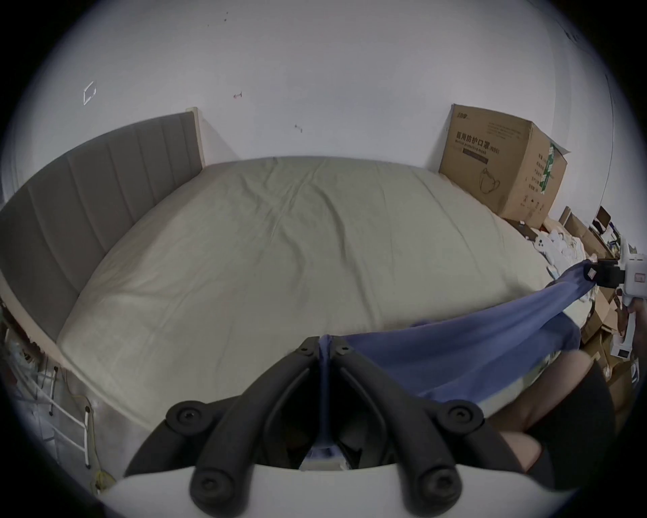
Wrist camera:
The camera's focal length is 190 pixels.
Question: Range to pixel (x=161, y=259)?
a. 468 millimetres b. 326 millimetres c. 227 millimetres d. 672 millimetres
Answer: b. 326 millimetres

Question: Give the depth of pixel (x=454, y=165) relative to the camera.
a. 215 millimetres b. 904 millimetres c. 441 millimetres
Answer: b. 904 millimetres

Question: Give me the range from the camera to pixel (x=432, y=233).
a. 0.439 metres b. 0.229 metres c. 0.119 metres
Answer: a. 0.439 metres

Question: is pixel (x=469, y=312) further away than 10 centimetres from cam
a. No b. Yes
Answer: b. Yes

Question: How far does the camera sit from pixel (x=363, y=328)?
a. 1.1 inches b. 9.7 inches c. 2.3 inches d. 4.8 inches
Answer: b. 9.7 inches

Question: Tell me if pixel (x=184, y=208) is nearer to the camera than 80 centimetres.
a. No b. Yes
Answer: b. Yes

